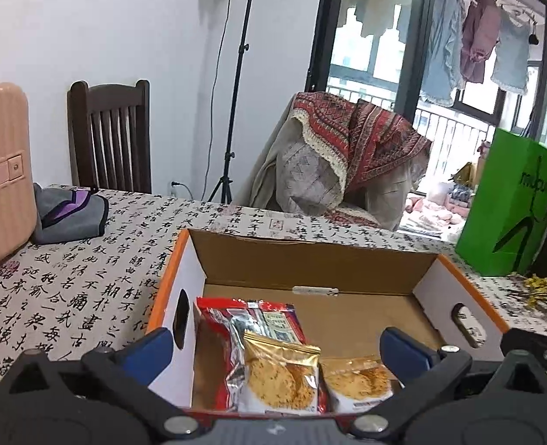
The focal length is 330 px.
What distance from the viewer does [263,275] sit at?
382 millimetres

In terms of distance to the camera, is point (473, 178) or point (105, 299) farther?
point (473, 178)

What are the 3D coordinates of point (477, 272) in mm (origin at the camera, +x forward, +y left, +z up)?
(521, -385, -87)

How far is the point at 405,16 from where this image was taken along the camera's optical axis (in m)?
2.243

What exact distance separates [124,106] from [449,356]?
1.023 meters

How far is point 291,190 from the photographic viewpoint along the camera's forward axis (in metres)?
1.052

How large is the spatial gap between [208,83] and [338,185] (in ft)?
3.274

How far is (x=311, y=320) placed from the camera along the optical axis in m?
0.346

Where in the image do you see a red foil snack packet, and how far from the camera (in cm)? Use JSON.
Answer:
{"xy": [232, 330], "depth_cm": 25.5}

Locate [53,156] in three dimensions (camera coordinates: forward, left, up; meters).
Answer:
(0.620, 0.509, 0.165)

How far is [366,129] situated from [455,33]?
1.904 m

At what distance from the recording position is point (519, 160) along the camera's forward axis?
43.7 centimetres

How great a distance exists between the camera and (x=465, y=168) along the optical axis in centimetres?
331.1

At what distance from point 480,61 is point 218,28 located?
2.300 m

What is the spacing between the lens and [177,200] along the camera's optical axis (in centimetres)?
61.5

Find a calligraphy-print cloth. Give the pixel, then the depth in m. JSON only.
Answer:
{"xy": [63, 291], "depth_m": 0.315}

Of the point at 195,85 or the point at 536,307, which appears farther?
the point at 195,85

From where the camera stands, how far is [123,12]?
2.456ft

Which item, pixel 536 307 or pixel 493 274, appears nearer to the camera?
pixel 536 307
